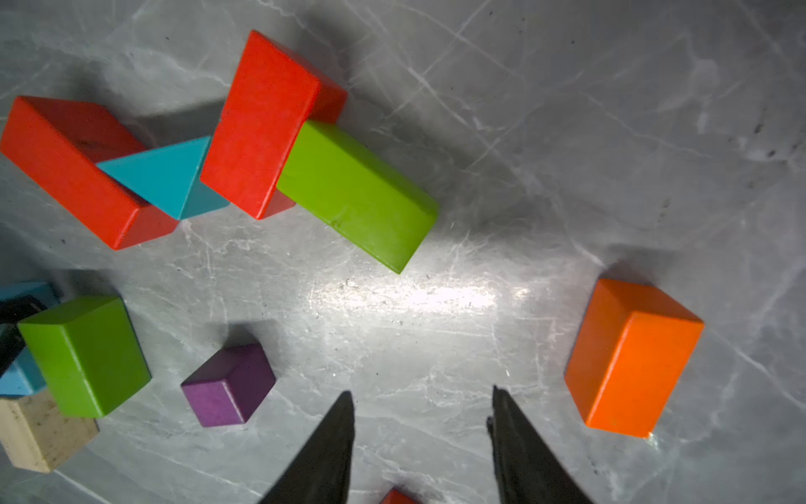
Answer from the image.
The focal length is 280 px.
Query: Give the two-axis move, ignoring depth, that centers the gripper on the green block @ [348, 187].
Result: 25 millimetres left, 58 millimetres up.
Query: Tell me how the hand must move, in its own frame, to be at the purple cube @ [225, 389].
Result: 101 millimetres left, 44 millimetres down, 41 millimetres forward.
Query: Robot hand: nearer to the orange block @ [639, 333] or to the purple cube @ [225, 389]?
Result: The orange block.
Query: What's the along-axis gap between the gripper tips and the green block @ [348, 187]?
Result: Around 47 millimetres.
